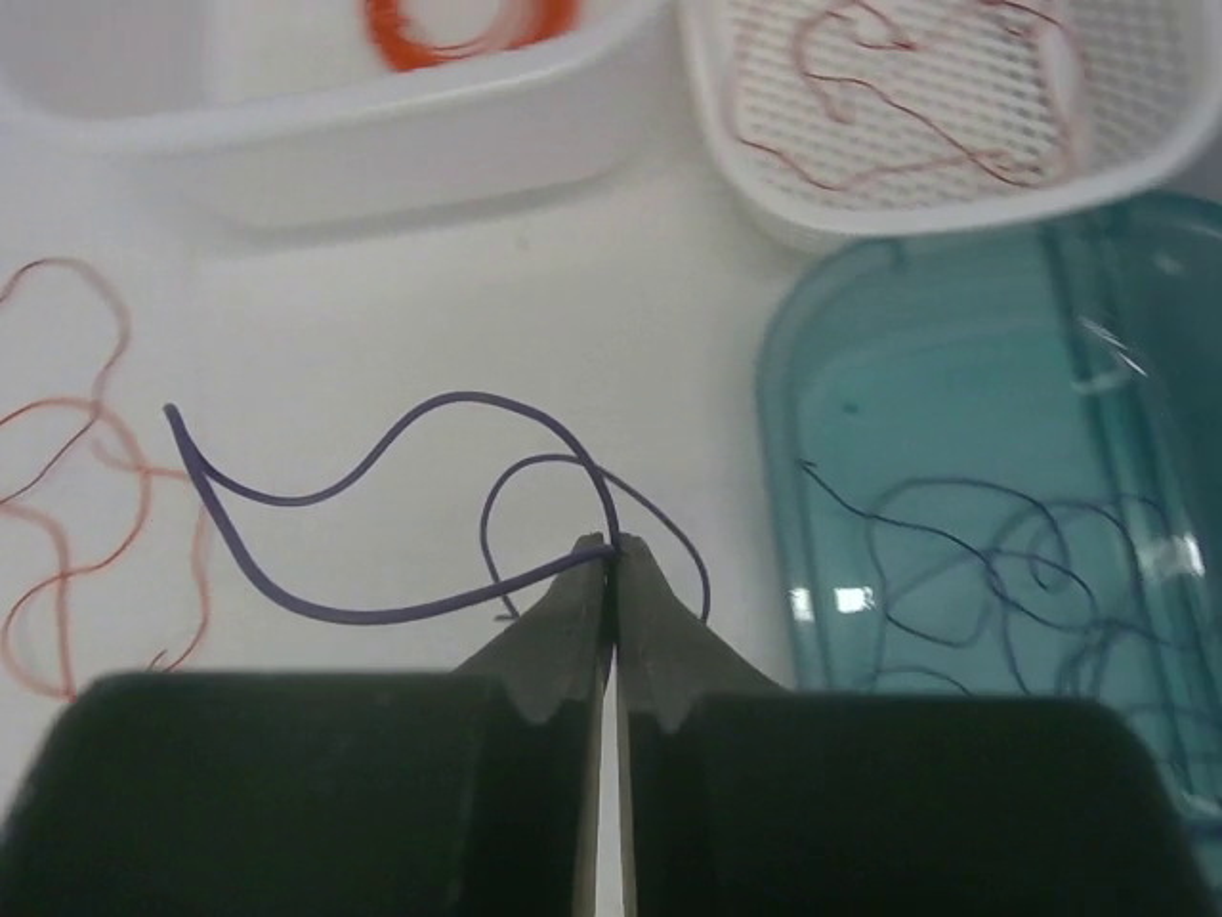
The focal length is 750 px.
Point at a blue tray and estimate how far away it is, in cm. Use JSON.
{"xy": [990, 409], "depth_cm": 42.2}
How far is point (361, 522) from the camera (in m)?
0.452
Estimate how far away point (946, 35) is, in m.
0.443
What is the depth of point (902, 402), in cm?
42.2
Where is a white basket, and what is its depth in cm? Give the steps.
Pixel: (256, 109)
Edges: (16, 114), (646, 114)
Size in pixels = 646 - 16 = 630 px
Actual size ~ 29.5 cm
Depth = focal length * actual size / size in pixels = 750 * 29.5 / 630 = 35.1 cm
